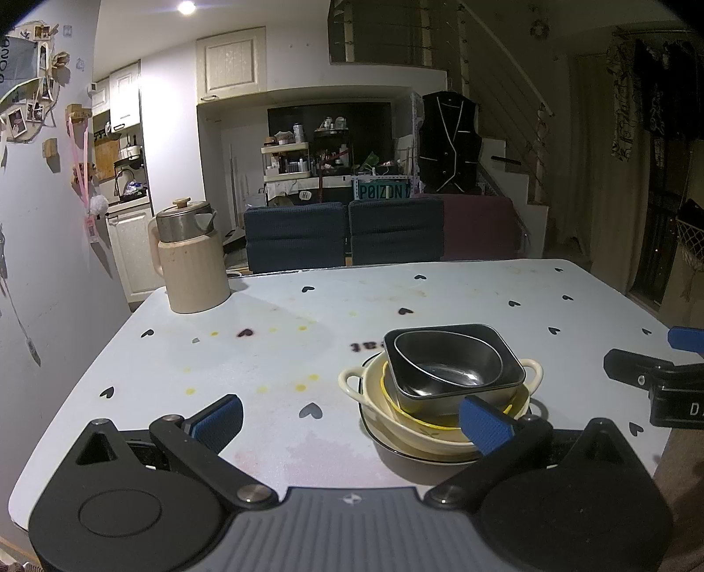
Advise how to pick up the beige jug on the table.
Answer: Grip it firmly by its side handle and keep it upright in case it holds liquid.
Need depth of the surface at (513, 118) from the camera. Answer in feet. Round it. Return JSON.
Answer: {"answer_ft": 6}
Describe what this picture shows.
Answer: A robot gripper faces a white table with heart marks, holding a beige jug and a stack of bowls and metal pans, with chairs, a kitchen area and a staircase behind.
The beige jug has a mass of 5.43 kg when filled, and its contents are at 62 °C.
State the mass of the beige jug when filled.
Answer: 5.43 kg
The surface at (462, 193) and the table located at (264, 352): which one is nearer to the camera? Return JSON.
Answer: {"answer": "table located at (264, 352)"}
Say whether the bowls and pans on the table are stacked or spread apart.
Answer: stacked together
